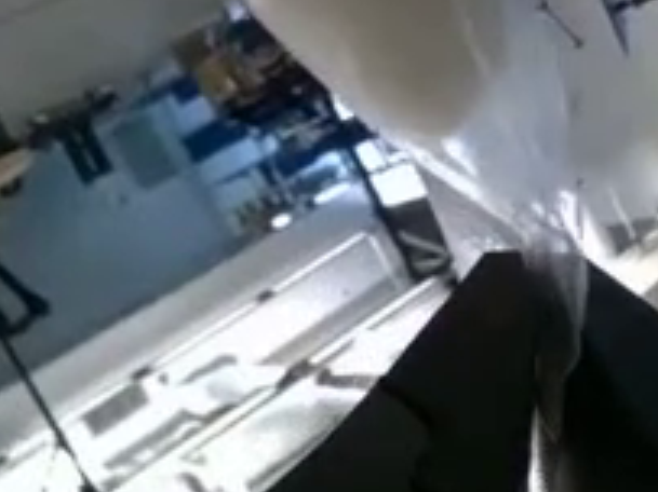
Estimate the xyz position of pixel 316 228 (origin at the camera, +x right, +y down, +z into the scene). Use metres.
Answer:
(-0.044, -0.083, 4.524)

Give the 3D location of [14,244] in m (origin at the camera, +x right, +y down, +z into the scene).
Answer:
(-1.123, -0.018, 4.008)

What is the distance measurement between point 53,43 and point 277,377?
160.8 cm

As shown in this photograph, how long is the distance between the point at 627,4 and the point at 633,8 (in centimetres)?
3.1

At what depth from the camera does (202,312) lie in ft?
14.382

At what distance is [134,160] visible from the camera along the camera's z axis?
13.727 ft

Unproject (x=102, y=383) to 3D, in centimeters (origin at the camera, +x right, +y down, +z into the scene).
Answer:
(-84.8, 51.2, 424.6)

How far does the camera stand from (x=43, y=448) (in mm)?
4184

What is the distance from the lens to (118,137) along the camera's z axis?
13.611ft

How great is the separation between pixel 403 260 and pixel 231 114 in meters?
1.007

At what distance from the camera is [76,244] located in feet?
13.538

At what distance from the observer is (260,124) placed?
14.121ft

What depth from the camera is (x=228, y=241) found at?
4.393m

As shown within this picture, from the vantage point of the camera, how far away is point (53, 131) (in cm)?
404.4

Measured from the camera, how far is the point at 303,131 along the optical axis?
435.9cm
